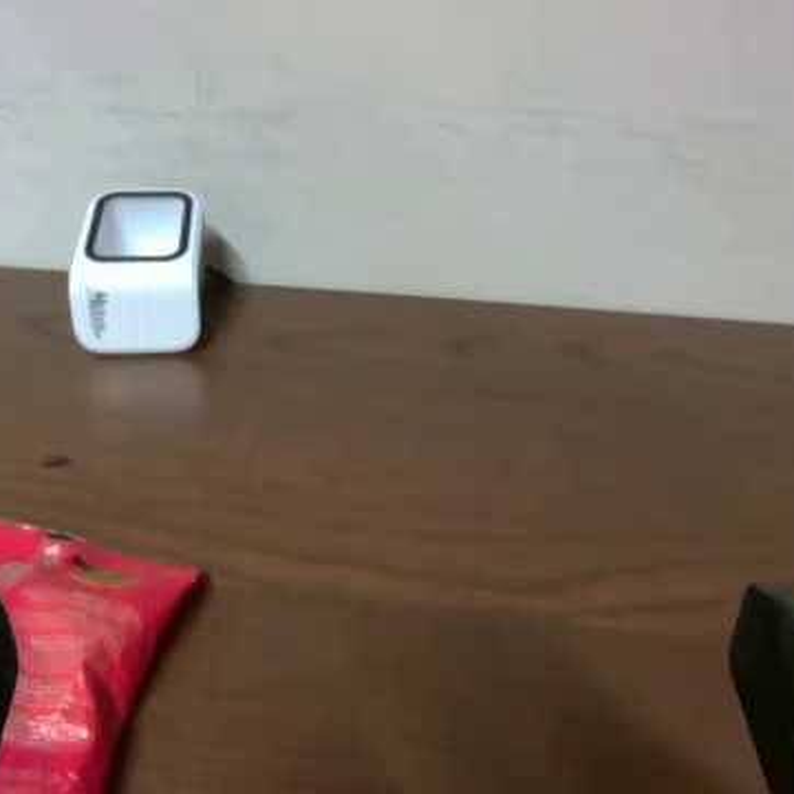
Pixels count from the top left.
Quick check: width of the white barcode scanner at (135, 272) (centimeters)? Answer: 8.5
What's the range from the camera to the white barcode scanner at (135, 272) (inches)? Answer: 18.8
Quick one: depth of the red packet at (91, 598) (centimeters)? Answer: 27.1
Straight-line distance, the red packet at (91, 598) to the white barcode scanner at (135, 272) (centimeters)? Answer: 26.6
